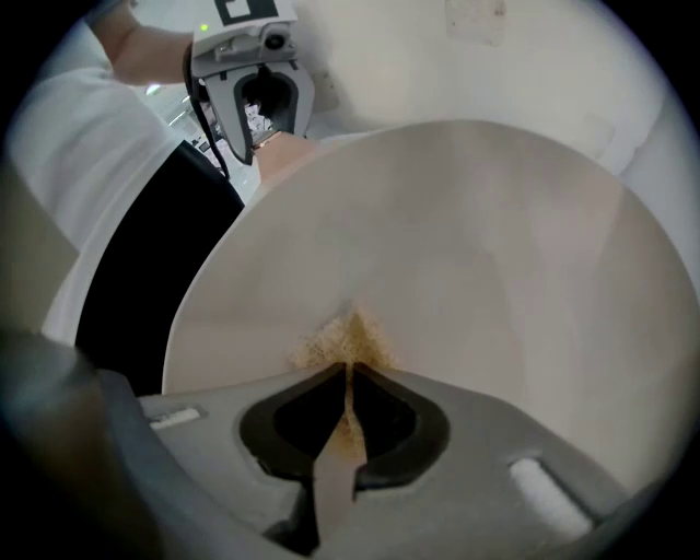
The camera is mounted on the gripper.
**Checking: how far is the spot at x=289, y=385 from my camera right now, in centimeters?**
Approximately 6.8 cm.

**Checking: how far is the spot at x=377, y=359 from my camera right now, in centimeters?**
Approximately 11.1 cm.

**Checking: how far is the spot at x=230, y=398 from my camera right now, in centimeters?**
Approximately 4.9 cm.

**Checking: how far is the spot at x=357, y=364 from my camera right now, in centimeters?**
Approximately 10.1 cm.

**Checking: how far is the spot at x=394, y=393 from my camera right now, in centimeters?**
Approximately 6.5 cm.

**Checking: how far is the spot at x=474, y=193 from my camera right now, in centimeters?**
Approximately 12.3 cm.

